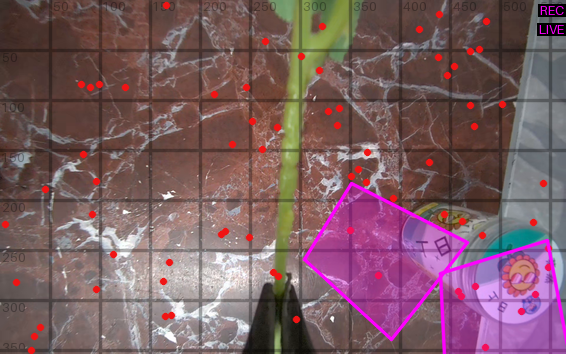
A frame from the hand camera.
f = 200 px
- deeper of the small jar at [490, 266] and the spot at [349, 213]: The spot at [349, 213].
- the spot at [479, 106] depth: 23.8 cm.
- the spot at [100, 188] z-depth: 22.2 cm.
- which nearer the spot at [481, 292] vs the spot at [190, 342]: The spot at [481, 292].
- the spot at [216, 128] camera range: 22.3 cm.
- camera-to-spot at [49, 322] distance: 23.2 cm.
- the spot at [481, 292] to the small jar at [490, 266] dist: 2.1 cm.
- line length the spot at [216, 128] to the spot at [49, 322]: 28.9 cm.
